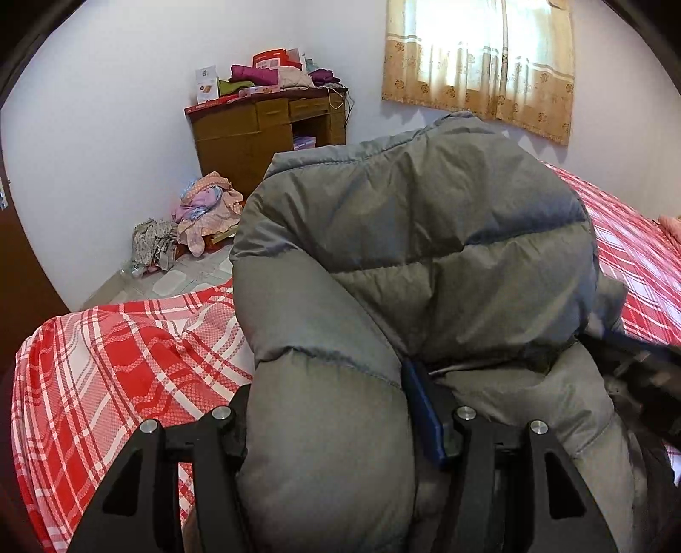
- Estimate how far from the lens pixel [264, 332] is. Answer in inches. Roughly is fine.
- 4in
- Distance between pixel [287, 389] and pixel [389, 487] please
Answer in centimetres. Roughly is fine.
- 4cm
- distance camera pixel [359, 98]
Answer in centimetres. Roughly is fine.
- 169cm
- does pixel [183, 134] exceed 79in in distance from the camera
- No
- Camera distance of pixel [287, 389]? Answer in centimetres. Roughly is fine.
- 8cm
